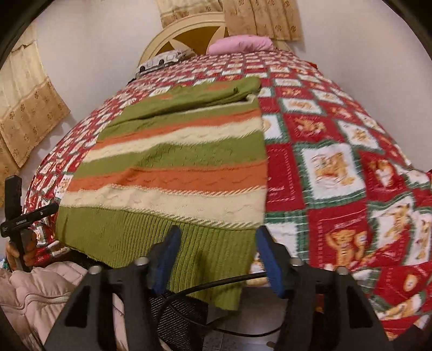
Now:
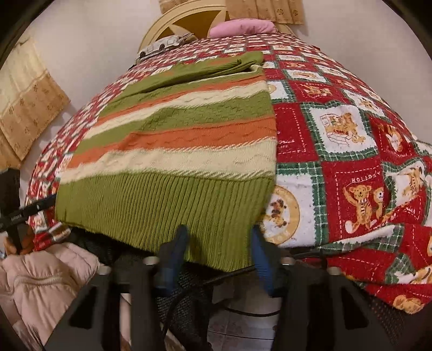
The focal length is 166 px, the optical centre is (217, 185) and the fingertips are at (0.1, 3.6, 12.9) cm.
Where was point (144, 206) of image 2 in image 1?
[144, 246]
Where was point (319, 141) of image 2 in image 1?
[307, 188]
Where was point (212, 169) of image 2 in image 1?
[205, 217]
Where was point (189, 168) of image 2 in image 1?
[185, 214]
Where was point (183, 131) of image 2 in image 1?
[179, 172]
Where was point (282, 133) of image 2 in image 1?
[272, 179]
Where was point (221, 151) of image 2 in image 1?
[214, 197]
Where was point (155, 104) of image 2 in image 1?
[152, 136]
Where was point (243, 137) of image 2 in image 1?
[235, 184]
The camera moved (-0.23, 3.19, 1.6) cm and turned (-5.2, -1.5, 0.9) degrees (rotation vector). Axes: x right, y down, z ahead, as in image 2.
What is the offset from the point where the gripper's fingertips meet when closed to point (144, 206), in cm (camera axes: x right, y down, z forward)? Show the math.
In image 1: (144, 246)
Lens distortion: too large to triangulate
Depth by eye ≈ 15.4 cm
Right of the camera ≈ -7.3 cm
Down from the camera ≈ 2.2 cm
Offset = (right, down, depth) - fingertips = (-7.3, 2.2, 15.4) - (0.1, 3.6, 12.9) = (-7.4, -1.4, 2.5) cm
If I closed now, would that point be between the fingertips? no
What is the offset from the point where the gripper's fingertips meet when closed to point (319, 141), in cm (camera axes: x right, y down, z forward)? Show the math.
In image 1: (307, 188)
Lens distortion: too large to triangulate
Depth by eye ≈ 14.5 cm
Right of the camera ≈ 10.7 cm
Down from the camera ≈ -4.6 cm
Offset = (right, down, depth) - fingertips = (10.7, -4.6, 14.5) - (0.1, 3.6, 12.9) = (10.6, -8.2, 1.6) cm
If I closed now, would that point be between the fingertips? no
